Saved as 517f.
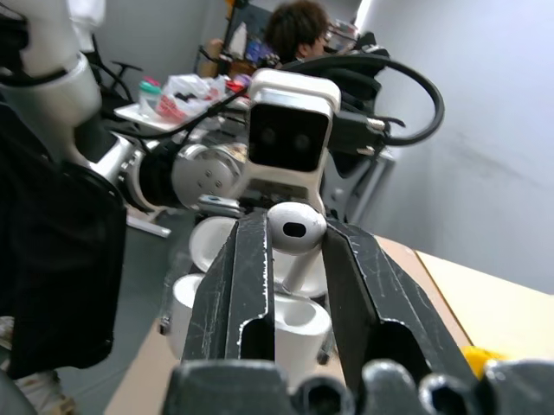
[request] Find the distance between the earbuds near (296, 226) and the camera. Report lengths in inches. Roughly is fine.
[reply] roughly 4 in
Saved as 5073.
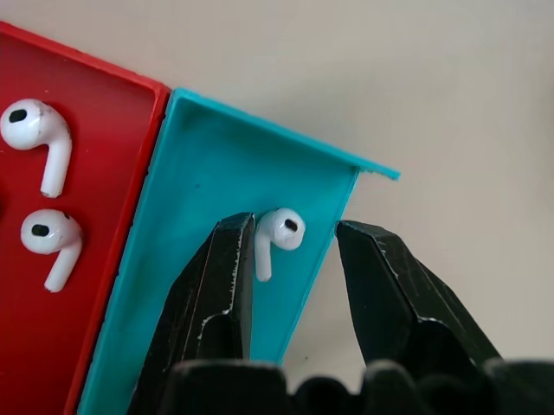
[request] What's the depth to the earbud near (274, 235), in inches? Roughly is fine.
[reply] roughly 5 in
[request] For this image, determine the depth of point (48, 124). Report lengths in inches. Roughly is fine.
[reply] roughly 4 in
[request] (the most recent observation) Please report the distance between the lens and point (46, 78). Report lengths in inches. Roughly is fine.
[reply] roughly 4 in
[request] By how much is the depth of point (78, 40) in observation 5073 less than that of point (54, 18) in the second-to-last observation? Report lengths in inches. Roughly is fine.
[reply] 5 in
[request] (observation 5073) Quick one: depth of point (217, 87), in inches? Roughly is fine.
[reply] roughly 5 in
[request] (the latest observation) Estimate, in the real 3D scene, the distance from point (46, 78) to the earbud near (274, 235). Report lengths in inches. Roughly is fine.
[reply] roughly 3 in
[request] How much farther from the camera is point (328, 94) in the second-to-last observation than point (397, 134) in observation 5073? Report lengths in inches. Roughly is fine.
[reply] 1 in
